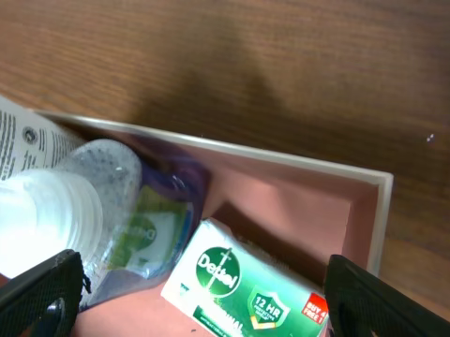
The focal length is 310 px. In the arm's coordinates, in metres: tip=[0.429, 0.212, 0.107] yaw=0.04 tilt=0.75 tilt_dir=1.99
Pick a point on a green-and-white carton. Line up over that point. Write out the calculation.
Green-and-white carton: at (247, 299)
Where the gripper would land: (248, 265)
Offset right in the picture ≈ -0.002 m
Offset up in the picture ≈ -0.018 m
Picture right, in the arm's axes = (cos(yaw), sin(yaw)) = (cos(0.04), sin(0.04)) = (0.999, 0.040)
Picture up, in the arm's axes = (-sin(yaw), cos(yaw)) = (-0.040, 0.999)
Move = offset right × picture right + offset up × picture up = -0.002 × (0.999, 0.040) + (-0.018) × (-0.040, 0.999) = (-0.001, -0.018) m
New position = tip + move = (0.429, 0.212) + (-0.001, -0.018) = (0.428, 0.194) m
Distance to move = √((-0.001)² + (-0.018)²) = 0.018 m
Lined up already (within 0.02 m)? 0.018 < 0.02, so yes
